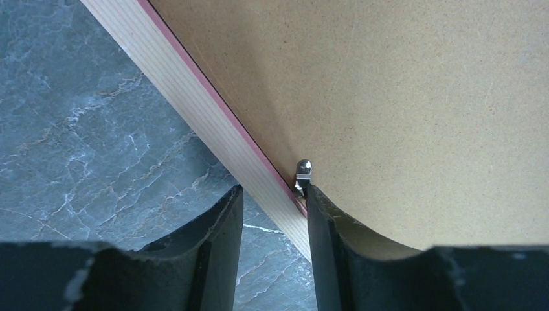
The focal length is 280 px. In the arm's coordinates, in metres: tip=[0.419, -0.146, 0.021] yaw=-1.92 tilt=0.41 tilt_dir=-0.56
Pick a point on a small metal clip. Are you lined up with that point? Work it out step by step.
Small metal clip: at (303, 170)
Going straight down, the gripper lands at: (275, 191)
Gap right in the picture ≈ 0.015 m
Gap up in the picture ≈ 0.013 m
Picture right, in the arm's axes = (cos(yaw), sin(yaw)) = (cos(-1.92), sin(-1.92)) = (-0.342, -0.940)
Picture up, in the arm's axes = (-sin(yaw), cos(yaw)) = (0.940, -0.342)
Move = gap right · picture right + gap up · picture up = 0.015 · (-0.342, -0.940) + 0.013 · (0.940, -0.342) = (0.007, -0.019) m
Goal = tip + move = (0.419, -0.146) + (0.007, -0.019) = (0.426, -0.165) m
Distance to move = √(0.007² + (-0.019)²) = 0.02025 m
Lined up (within 0.02 m)? 0.02025 ≥ 0.02, so no
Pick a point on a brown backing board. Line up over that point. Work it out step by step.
Brown backing board: at (392, 90)
Going straight down, the gripper lands at: (275, 191)
Gap right in the picture ≈ 0.054 m
Gap up in the picture ≈ 0.053 m
Picture right, in the arm's axes = (cos(yaw), sin(yaw)) = (cos(-1.92), sin(-1.92)) = (-0.342, -0.940)
Picture up, in the arm's axes = (-sin(yaw), cos(yaw)) = (0.940, -0.342)
Move = gap right · picture right + gap up · picture up = 0.054 · (-0.342, -0.940) + 0.053 · (0.940, -0.342) = (0.031, -0.069) m
Goal = tip + move = (0.419, -0.146) + (0.031, -0.069) = (0.450, -0.215) m
Distance to move = √(0.031² + (-0.069)²) = 0.076 m
Lined up before the move (within 0.02 m)? 0.076 ≥ 0.02, so no
